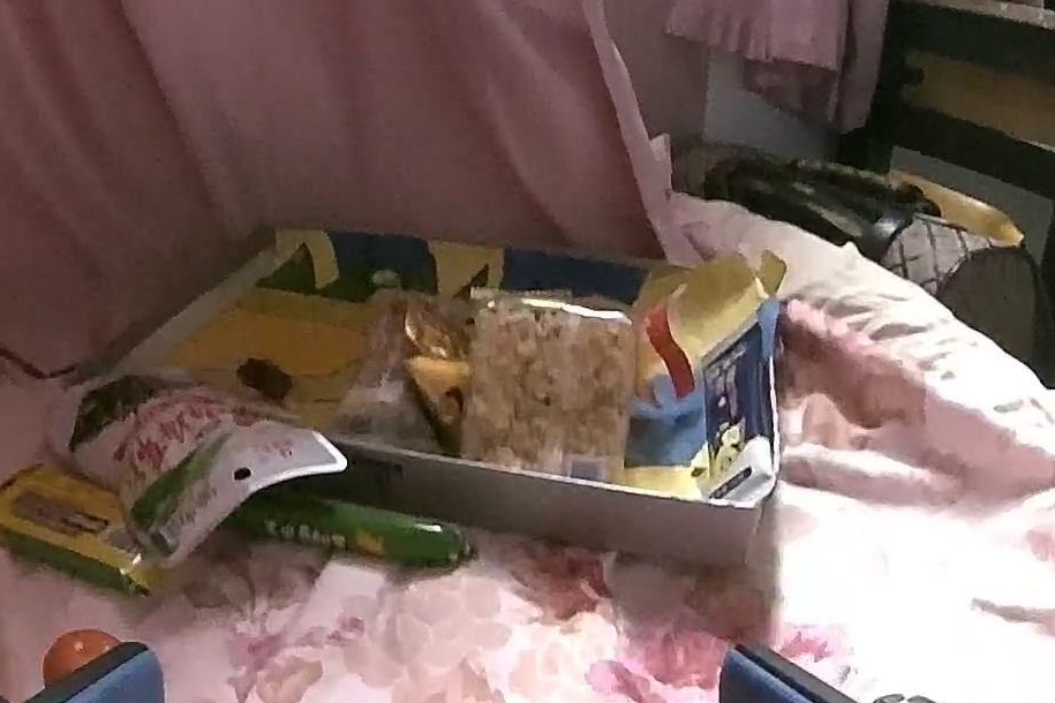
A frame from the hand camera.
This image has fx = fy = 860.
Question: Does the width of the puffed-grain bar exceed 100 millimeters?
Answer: No.

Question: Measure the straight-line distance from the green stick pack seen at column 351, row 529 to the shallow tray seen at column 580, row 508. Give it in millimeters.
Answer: 95

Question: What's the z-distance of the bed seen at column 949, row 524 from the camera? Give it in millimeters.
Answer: 375

